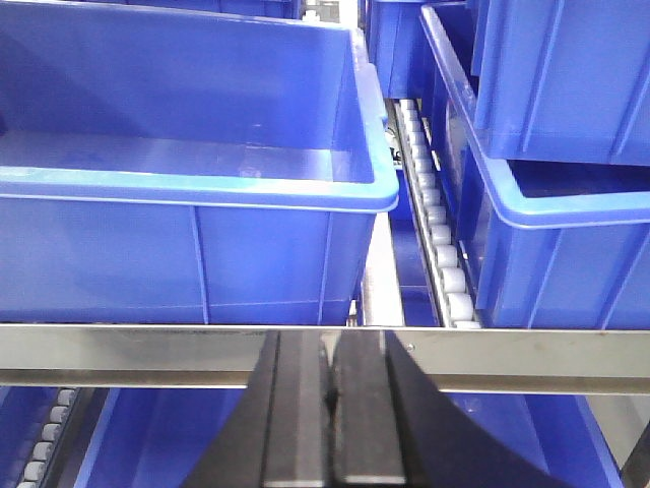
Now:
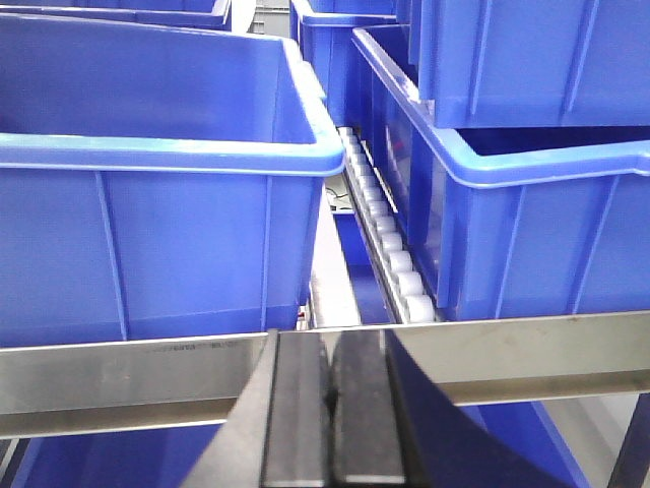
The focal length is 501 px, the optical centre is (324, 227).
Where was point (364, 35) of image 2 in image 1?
[431, 16]
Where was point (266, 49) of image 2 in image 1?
[334, 39]
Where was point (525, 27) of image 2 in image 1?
[583, 75]
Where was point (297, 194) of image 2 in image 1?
[354, 223]
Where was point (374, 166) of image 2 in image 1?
[432, 148]
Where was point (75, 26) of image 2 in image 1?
[159, 17]
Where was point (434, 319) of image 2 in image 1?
[472, 318]
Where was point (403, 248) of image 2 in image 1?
[451, 242]
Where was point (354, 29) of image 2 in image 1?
[423, 7]
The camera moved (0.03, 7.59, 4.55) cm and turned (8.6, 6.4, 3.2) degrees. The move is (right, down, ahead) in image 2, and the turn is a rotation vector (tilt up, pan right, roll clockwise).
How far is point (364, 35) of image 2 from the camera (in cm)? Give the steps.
Match in image 1: (431, 16)
Lens distortion: small
Without the rotation = (431, 16) rotated by (-8.6, -6.4, -3.2) degrees = (361, 99)
Disparity in y = 99 − 35 = 64 px
Pixels from centre = 99 − 227 = -128 px
Depth = (focal length × move down − pixels from centre × move ahead) / disparity = (501 × 7.59 − (-128) × 4.55) / 64 = (3802.59 − (-582.4)) / 64 = 4384.99 / 64 = 68.5 cm
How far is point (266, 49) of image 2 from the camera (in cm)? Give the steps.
Match in image 1: (334, 39)
Lens distortion: small
Without the rotation = (334, 39) rotated by (-8.6, -6.4, -3.2) degrees = (271, 121)
Disparity in y = 121 − 49 = 72 px
Pixels from centre = 121 − 227 = -106 px
Depth = (focal length × move down − pixels from centre × move ahead) / disparity = (501 × 7.59 − (-106) × 4.55) / 72 = (3802.59 − (-482.3)) / 72 = 4284.89 / 72 = 59.5 cm
